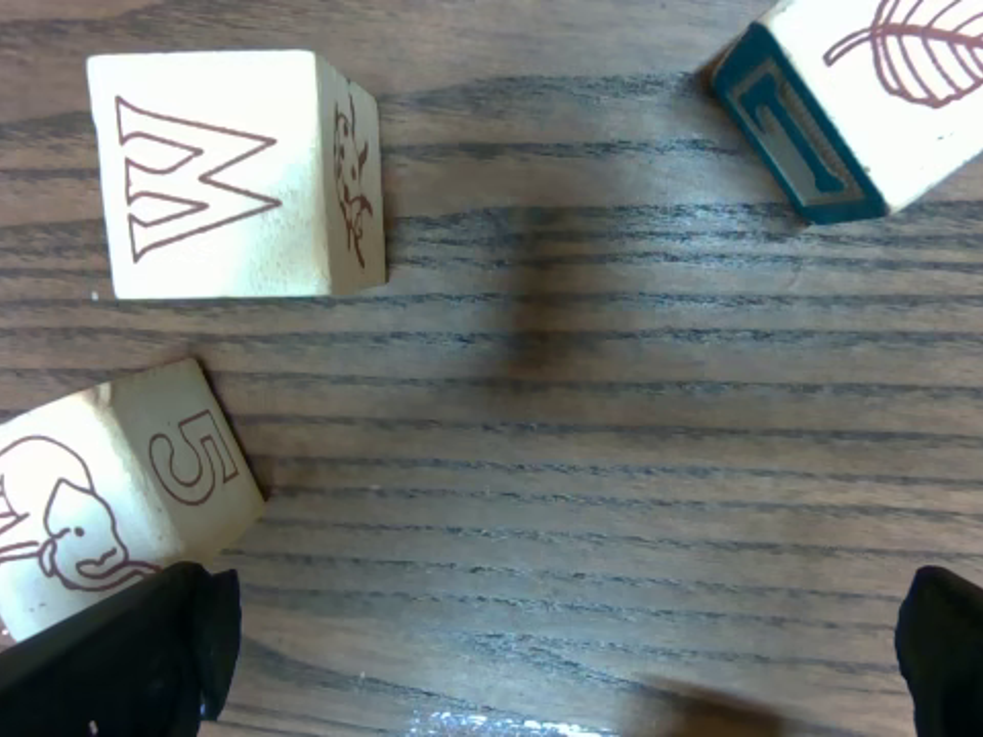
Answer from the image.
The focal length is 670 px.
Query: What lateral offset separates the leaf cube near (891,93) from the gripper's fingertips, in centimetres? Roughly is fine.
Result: 4 cm right
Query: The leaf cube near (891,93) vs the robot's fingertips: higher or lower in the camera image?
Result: higher
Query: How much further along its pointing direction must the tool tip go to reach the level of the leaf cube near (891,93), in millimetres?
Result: ~15 mm
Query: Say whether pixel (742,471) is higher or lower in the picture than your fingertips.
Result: higher
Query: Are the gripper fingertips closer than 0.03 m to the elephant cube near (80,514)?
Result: no
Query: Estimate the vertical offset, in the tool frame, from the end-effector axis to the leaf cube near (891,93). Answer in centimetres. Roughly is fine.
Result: 7 cm up
